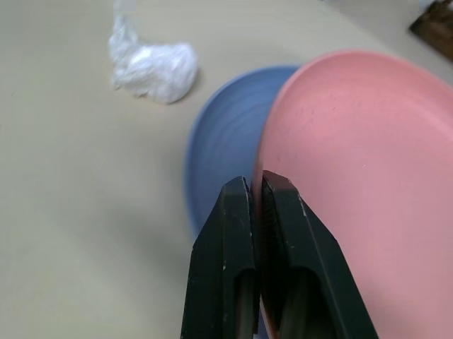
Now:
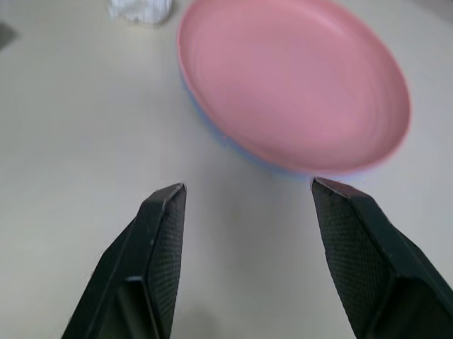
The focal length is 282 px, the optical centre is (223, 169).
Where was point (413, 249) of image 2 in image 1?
on the gripper
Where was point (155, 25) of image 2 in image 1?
[170, 107]
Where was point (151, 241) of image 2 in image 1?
on the gripper
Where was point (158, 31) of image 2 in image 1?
[174, 117]
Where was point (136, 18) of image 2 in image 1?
[146, 96]
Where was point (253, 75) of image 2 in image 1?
hidden
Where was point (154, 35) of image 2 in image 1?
[167, 123]
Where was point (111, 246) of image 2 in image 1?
on the gripper
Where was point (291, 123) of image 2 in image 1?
hidden
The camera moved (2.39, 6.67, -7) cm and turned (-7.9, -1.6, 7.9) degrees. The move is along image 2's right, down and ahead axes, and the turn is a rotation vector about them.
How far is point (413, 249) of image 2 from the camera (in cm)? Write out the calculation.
In image 1: it moves with the camera, so can't triangulate
Estimated depth ≈ 6.1 cm
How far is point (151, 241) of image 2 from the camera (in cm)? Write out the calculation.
In image 1: it moves with the camera, so can't triangulate
Estimated depth ≈ 6.5 cm
